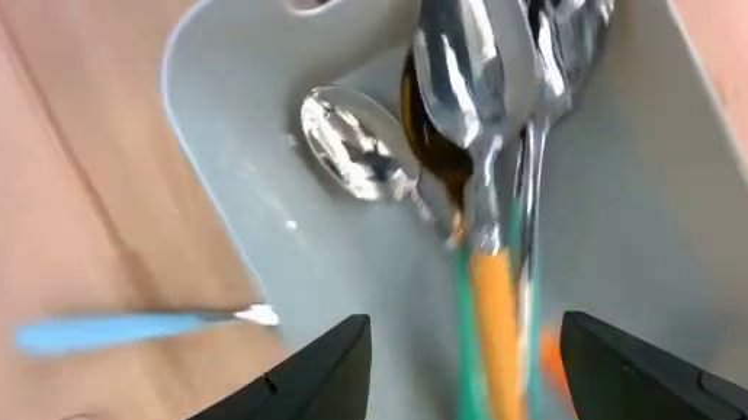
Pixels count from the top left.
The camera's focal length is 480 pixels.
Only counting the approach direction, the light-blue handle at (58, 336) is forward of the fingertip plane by 11 cm.
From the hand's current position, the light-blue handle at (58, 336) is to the left.
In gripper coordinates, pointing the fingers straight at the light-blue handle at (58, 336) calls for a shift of 20 cm left and 6 cm down.
